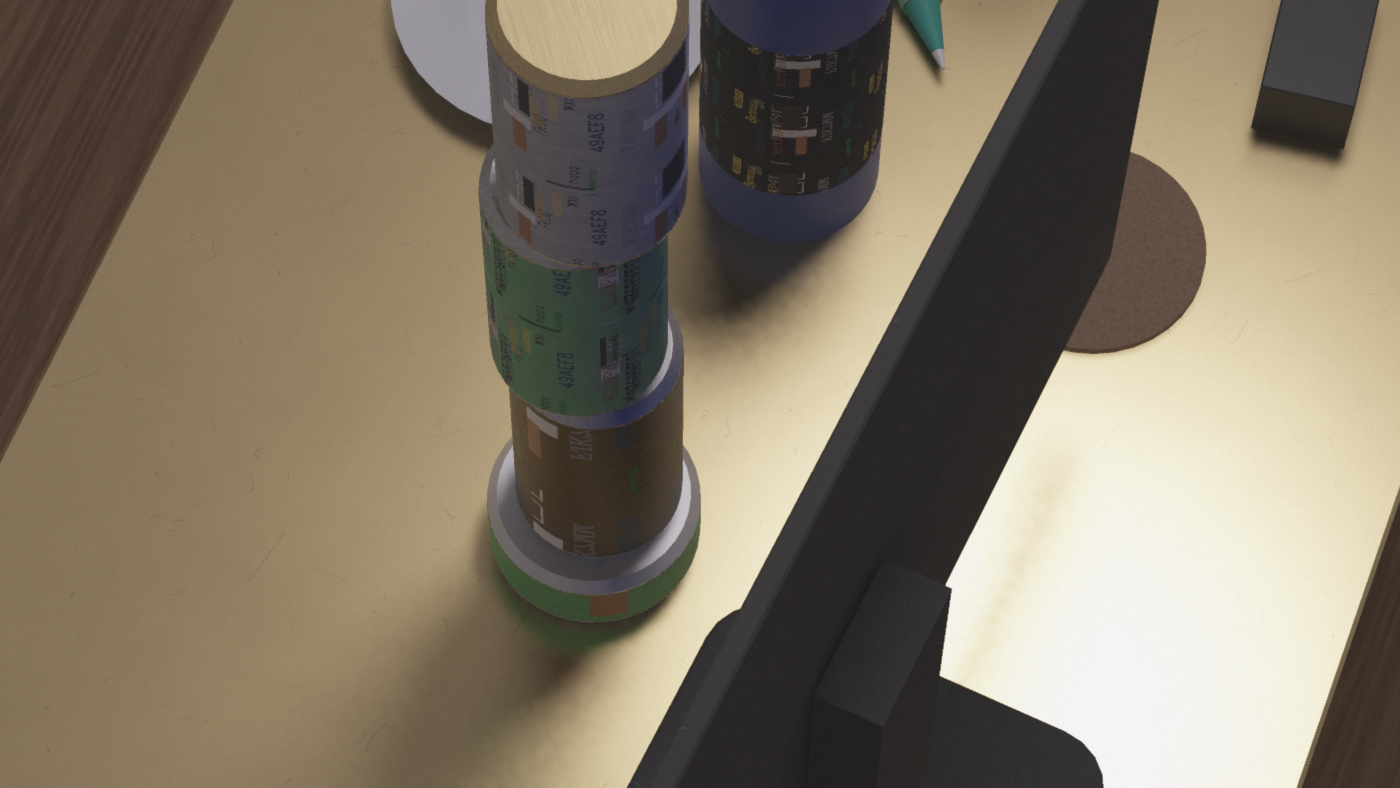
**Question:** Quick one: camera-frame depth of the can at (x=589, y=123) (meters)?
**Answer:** 1.42 m

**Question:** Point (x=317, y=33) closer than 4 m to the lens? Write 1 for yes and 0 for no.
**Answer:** 1

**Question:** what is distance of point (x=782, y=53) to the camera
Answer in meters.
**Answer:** 1.70 m

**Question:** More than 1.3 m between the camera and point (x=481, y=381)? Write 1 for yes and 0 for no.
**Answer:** 1

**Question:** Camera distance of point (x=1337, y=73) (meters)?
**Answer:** 1.83 m

